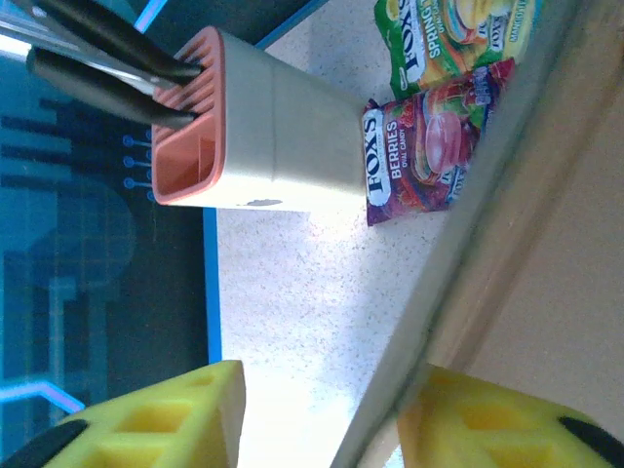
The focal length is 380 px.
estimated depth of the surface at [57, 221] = 0.567 m
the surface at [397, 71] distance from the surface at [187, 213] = 0.470 m
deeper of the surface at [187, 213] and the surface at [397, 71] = The surface at [187, 213]
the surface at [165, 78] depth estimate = 0.298 m
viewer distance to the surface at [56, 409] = 0.543 m
